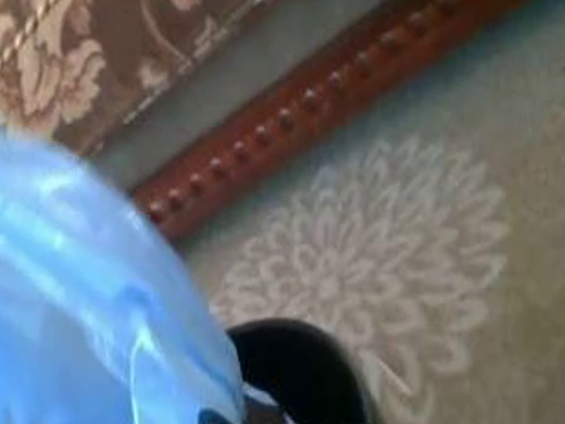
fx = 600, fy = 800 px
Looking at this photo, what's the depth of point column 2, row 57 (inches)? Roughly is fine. It's 30 inches away.
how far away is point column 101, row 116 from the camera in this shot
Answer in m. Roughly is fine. The depth is 0.78 metres.
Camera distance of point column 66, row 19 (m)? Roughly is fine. About 0.74 metres from the camera.
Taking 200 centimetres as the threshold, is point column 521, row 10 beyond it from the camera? no
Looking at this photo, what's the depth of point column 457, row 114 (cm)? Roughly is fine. 85 centimetres.
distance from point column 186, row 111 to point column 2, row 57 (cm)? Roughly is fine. Straight line: 26 centimetres.
